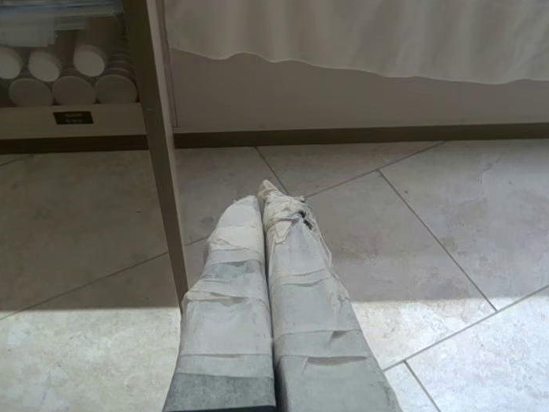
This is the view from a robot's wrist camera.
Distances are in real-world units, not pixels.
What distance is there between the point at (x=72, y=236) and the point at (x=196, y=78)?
363 millimetres
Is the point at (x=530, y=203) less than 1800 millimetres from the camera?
yes
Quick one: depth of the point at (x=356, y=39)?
858 millimetres
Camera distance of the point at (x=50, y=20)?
804 millimetres
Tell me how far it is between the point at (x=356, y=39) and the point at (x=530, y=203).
480 millimetres
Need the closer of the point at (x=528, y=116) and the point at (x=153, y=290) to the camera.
the point at (x=153, y=290)
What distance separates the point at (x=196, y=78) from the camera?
906 millimetres
